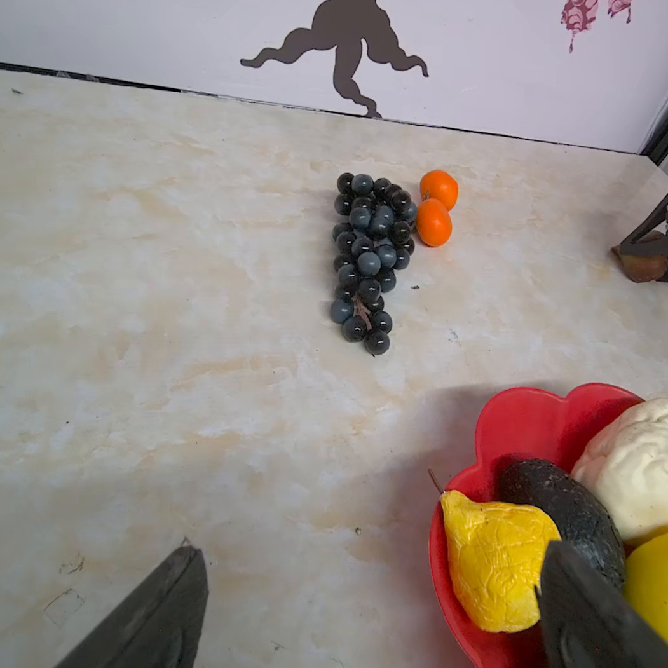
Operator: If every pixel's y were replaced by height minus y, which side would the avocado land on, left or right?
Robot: right
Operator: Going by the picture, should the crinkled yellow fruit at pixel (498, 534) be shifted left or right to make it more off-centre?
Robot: right
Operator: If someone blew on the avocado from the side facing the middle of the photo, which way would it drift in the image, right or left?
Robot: right
